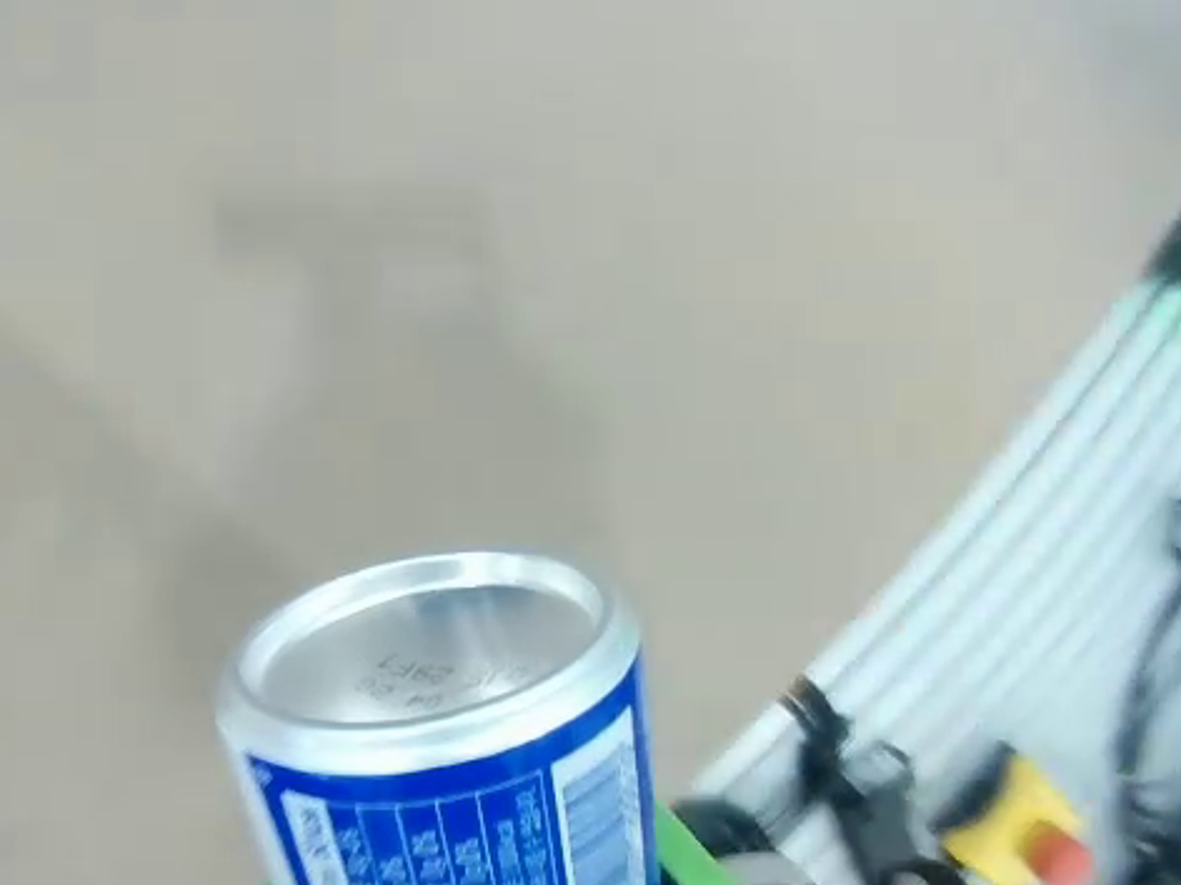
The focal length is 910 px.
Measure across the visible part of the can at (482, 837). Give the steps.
Physical size ≈ 4.7 cm
Edge pixels: (267, 855), (651, 823)
Size in pixels = √((651 - 267)² + (855 - 823)²) = 385 px
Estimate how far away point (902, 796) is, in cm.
48.8
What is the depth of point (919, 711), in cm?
51.9
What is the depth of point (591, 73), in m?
0.264
